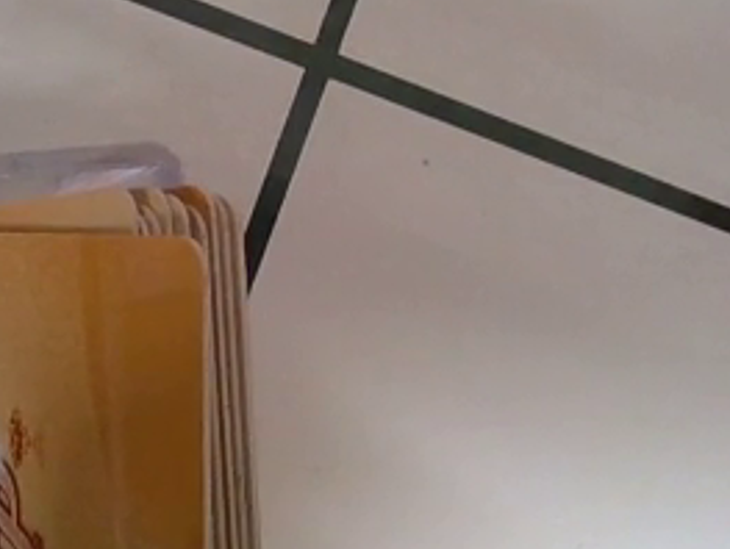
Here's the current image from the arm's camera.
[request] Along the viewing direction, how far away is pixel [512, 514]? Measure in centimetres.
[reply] 17.6
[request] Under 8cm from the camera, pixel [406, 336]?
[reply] no
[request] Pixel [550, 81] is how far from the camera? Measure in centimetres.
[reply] 17.9
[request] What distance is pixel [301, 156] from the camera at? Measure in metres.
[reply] 0.171
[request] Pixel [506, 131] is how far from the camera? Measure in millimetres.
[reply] 177
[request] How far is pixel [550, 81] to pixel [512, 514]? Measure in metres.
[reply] 0.069
